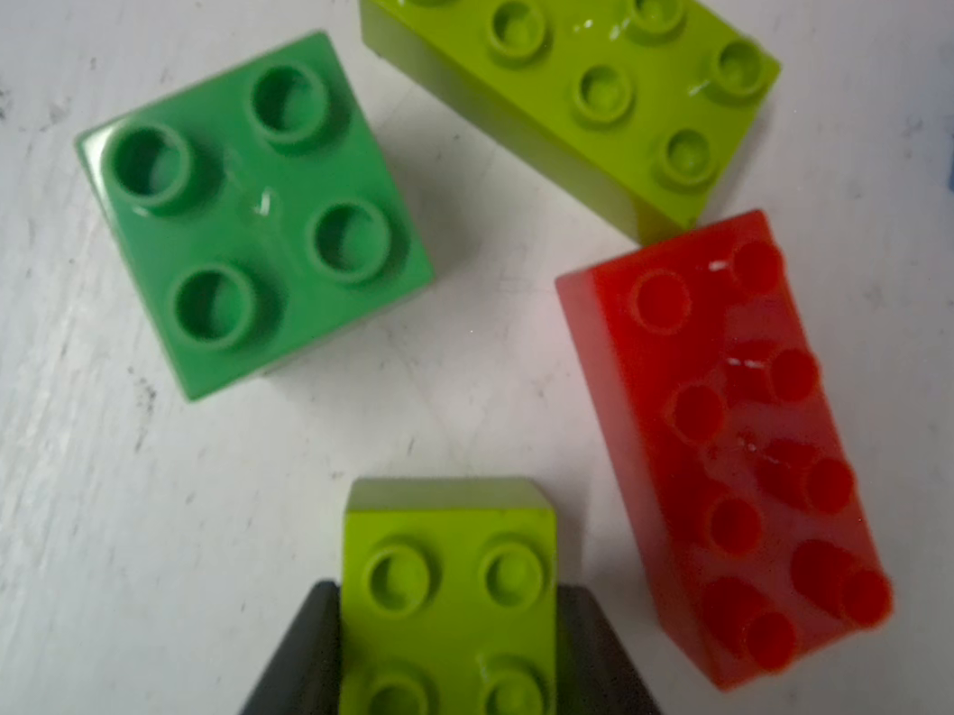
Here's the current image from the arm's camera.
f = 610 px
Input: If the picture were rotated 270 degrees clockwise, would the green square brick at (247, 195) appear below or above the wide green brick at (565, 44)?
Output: Below.
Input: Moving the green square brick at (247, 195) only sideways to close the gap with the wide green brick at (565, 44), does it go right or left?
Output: Right.
